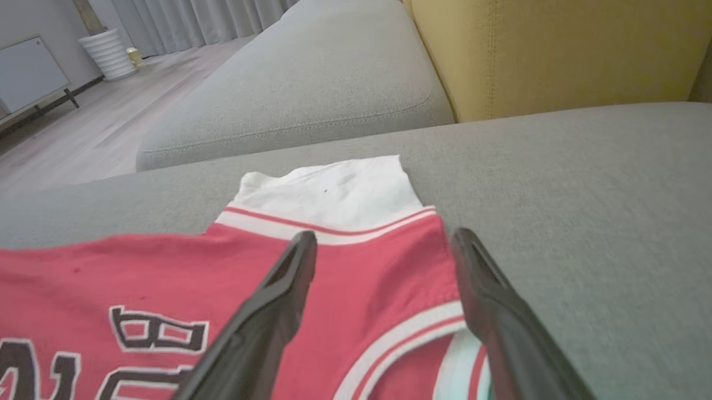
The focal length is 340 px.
**Estimate the distance between the camera and the red cloth at pixel (78, 295). Answer in centimetres.**
Estimated at 23 cm.

**Is the surface at (264, 231) further back in the scene than the surface at (381, 317)? Answer yes or no.**
Yes.

**hey which is further back, the surface at (432, 363) or the yellow backrest at pixel (557, 16)**
My answer is the yellow backrest at pixel (557, 16).

